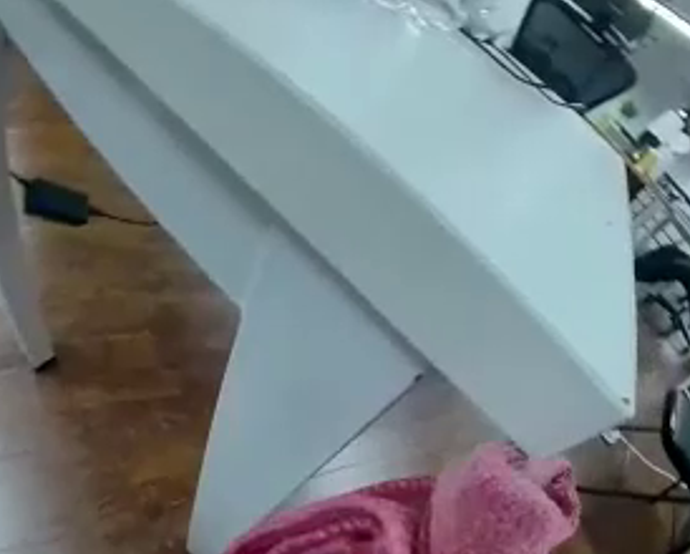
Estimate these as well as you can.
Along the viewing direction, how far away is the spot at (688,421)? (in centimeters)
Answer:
Approx. 86.4cm.
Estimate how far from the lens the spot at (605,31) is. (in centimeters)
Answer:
Approx. 116.8cm.
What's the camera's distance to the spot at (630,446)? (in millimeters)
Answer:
Approx. 1288mm.
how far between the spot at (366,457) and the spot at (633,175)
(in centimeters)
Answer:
Approx. 204.0cm.
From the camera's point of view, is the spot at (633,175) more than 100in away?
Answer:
No.
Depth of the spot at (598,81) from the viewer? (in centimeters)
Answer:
Approx. 130.3cm.
